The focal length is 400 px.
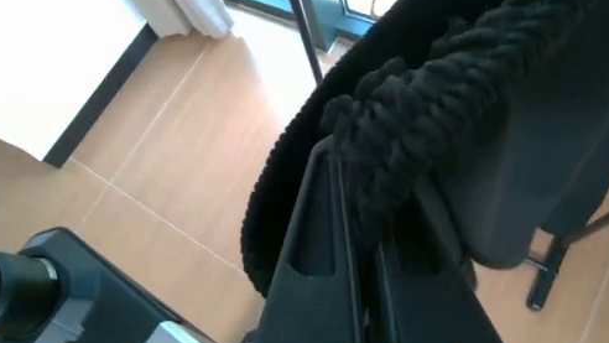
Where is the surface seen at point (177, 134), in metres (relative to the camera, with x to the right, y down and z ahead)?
(-0.531, -0.156, 1.717)

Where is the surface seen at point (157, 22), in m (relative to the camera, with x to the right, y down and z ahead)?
(-0.650, -0.663, 1.805)

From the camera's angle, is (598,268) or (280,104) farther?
(280,104)

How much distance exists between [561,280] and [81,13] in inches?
78.39

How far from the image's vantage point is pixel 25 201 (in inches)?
71.80

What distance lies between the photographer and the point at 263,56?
1.705m

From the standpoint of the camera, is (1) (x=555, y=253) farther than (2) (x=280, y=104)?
No

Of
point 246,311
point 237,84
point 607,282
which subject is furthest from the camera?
point 237,84

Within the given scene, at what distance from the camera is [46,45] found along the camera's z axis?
62.39 inches

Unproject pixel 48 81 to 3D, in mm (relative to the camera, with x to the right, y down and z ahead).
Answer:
(-1040, -369, 1663)

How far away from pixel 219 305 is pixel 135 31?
1.295 metres

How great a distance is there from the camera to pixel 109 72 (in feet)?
6.033

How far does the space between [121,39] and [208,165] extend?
2.471 ft

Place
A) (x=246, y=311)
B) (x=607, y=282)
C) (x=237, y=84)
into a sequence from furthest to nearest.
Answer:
(x=237, y=84) → (x=246, y=311) → (x=607, y=282)

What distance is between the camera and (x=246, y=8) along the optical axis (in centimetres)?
179.2

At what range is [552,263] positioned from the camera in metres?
1.149

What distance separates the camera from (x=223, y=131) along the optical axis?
1658mm

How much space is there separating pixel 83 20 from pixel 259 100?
31.29 inches

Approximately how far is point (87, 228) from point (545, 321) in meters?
1.703

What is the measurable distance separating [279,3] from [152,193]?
0.933 m

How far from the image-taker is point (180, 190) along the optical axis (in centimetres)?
162.0

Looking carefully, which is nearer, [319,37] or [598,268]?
[598,268]

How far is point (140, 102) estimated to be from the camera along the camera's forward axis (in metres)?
1.837
